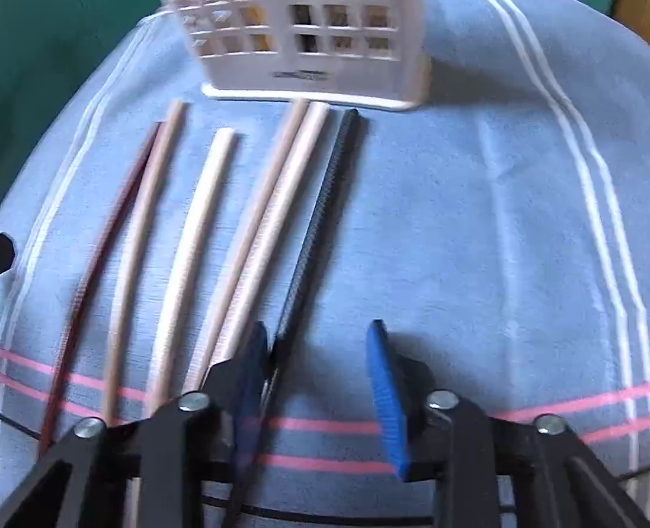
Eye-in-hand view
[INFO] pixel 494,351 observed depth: 123mm
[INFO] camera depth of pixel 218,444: 70mm
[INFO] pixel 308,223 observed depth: 157mm
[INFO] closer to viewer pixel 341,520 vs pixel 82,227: pixel 341,520
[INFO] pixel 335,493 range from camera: 107mm
